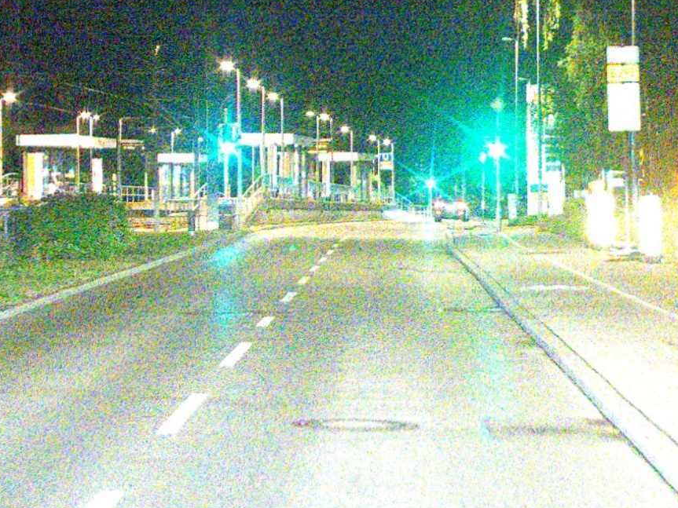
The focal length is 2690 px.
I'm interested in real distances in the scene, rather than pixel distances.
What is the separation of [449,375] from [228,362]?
2.10 metres

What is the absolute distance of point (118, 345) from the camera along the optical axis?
24.1m

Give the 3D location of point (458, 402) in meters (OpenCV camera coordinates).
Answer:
(0.83, 1.02, 18.73)

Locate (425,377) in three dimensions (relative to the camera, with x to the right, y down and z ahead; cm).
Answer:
(66, 94, 2073)

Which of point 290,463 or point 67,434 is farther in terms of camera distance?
point 67,434

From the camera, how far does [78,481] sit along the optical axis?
13602mm

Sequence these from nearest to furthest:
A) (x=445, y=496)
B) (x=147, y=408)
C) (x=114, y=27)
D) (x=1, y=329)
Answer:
(x=445, y=496), (x=147, y=408), (x=1, y=329), (x=114, y=27)

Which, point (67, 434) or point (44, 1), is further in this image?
point (44, 1)

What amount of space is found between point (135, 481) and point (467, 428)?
3652mm

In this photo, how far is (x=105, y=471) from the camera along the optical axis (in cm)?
1404

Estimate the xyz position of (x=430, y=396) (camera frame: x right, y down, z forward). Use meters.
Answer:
(0.65, 1.00, 19.00)

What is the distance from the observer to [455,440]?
15.8m

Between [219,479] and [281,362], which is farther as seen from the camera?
[281,362]

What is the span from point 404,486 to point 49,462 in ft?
6.87

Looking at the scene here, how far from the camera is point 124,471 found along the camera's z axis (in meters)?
14.0

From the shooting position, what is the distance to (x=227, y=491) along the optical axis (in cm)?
1331

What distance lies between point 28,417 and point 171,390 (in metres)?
2.56

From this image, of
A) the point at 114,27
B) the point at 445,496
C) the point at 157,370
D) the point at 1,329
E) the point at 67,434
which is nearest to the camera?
the point at 445,496

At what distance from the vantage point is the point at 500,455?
15.1 m

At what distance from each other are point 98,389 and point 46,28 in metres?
24.7

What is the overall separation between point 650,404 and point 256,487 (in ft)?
15.7

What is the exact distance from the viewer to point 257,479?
13.8 metres

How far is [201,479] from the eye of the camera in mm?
13663
